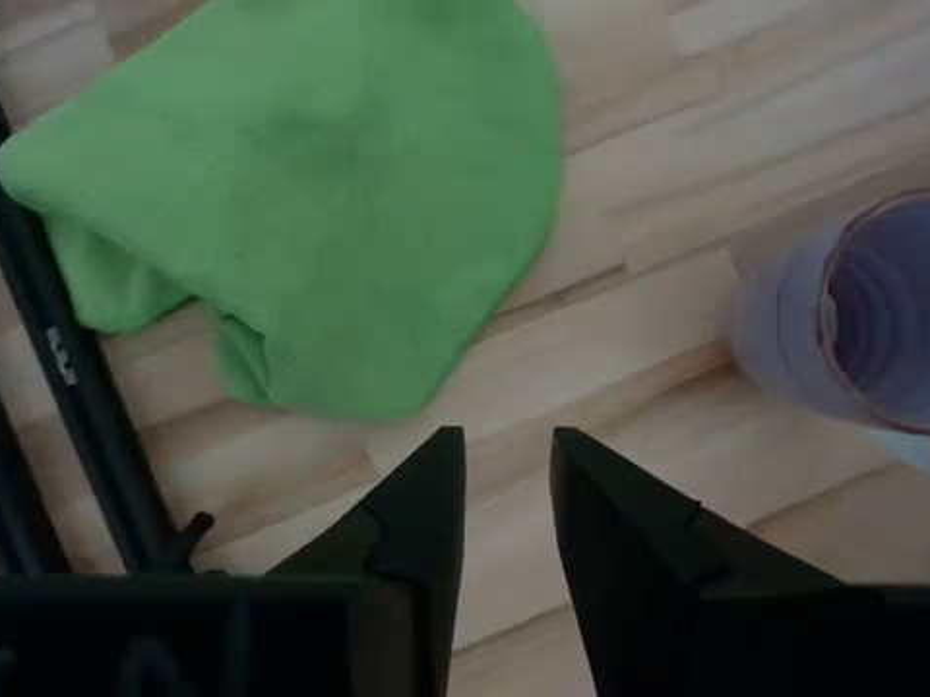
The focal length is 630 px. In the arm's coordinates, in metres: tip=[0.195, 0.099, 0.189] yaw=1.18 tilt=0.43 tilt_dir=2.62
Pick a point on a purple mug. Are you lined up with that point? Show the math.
Purple mug: pixel (898, 318)
Spot straight below the gripper: (454, 423)
Error right in the picture ≈ 0.194 m
Error up in the picture ≈ 0.046 m
Picture right, in the arm's axes = (cos(yaw), sin(yaw)) = (cos(1.18), sin(1.18)) = (0.381, 0.925)
Picture up, in the arm's axes = (-sin(yaw), cos(yaw)) = (-0.925, 0.381)
Move = error right × picture right + error up × picture up = 0.194 × (0.381, 0.925) + 0.046 × (-0.925, 0.381) = (0.031, 0.197) m
Target = tip + move = (0.195, 0.099) + (0.031, 0.197) = (0.226, 0.296) m
Distance to move = √(0.031² + 0.197²) = 0.199 m
Lined up (within 0.02 m)? 0.199 ≥ 0.02, so no
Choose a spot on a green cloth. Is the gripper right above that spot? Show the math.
Green cloth: pixel (293, 173)
Spot straight below the gripper: (454, 423)
Error right in the picture ≈ -0.073 m
Error up in the picture ≈ 0.112 m
Picture right, in the arm's axes = (cos(yaw), sin(yaw)) = (cos(1.18), sin(1.18)) = (0.381, 0.925)
Picture up, in the arm's axes = (-sin(yaw), cos(yaw)) = (-0.925, 0.381)
Move = error right × picture right + error up × picture up = -0.073 × (0.381, 0.925) + 0.112 × (-0.925, 0.381) = (-0.131, -0.025) m
Target = tip + move = (0.195, 0.099) + (-0.131, -0.025) = (0.064, 0.074) m
Distance to move = √((-0.131)² + (-0.025)²) = 0.133 m
Lined up (within 0.02 m)? 0.133 ≥ 0.02, so no
